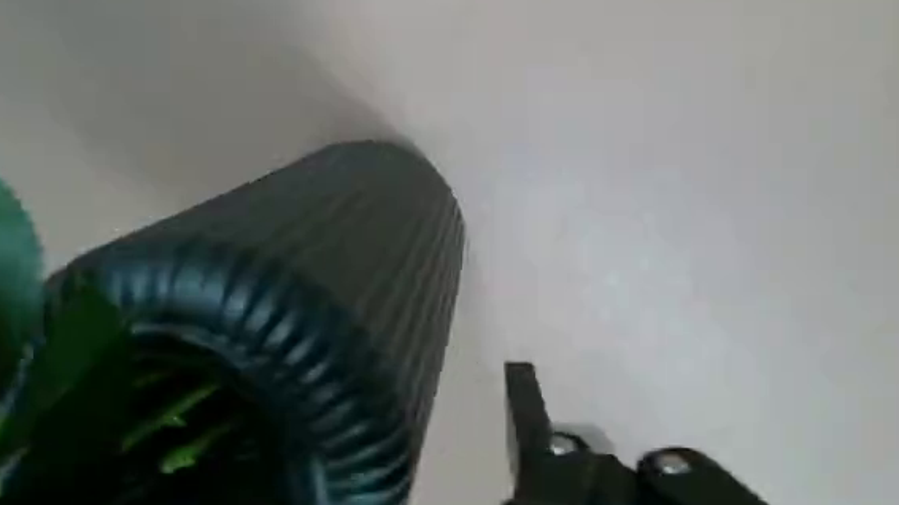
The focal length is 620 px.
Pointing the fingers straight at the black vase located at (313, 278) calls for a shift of 0.9 in to the left and 1.2 in up.
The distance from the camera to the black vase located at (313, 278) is 5.6 in.
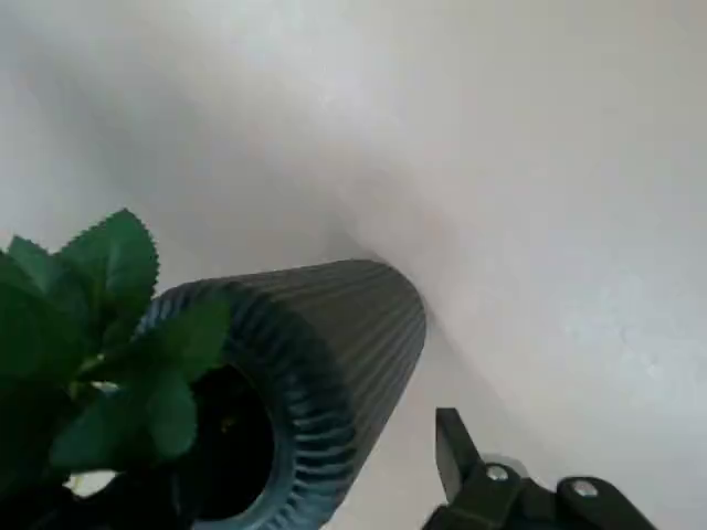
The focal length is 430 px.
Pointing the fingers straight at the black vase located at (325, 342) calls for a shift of 0.1 in to the left and 1.1 in up.
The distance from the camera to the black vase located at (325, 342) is 6.1 in.
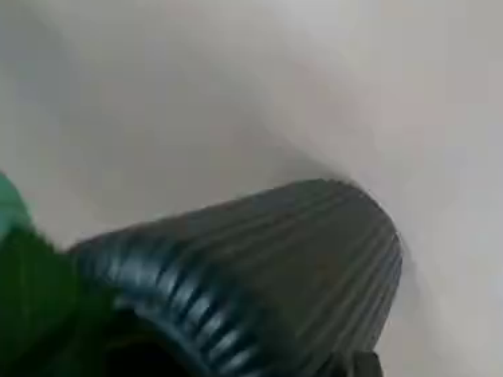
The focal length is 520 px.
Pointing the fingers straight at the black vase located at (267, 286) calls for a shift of 0.2 in to the left and 1.3 in up.
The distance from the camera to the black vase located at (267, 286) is 5.1 in.
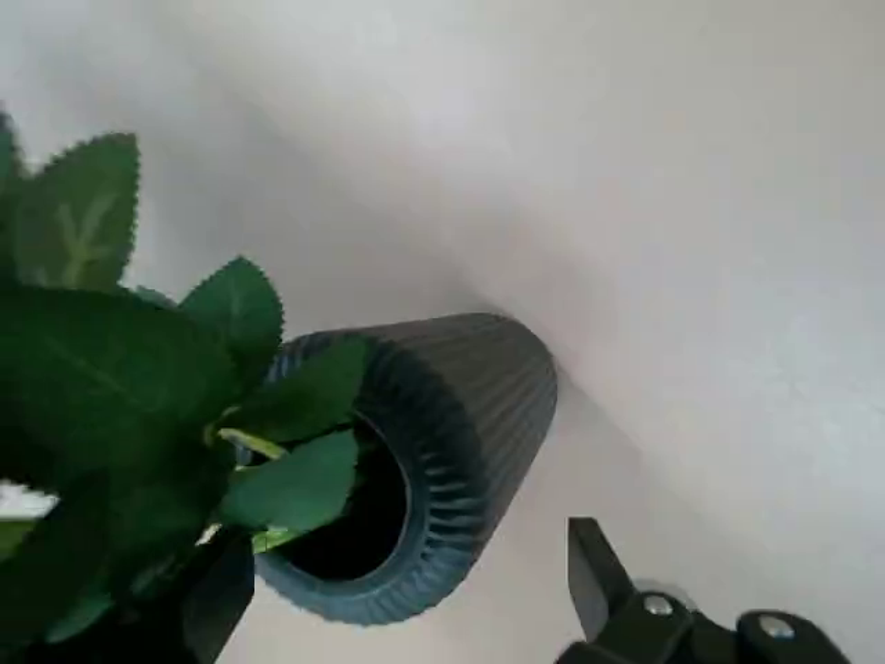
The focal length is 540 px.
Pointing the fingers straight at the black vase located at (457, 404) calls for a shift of 0.5 in to the right and 1.0 in up.
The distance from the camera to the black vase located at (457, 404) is 7.5 in.
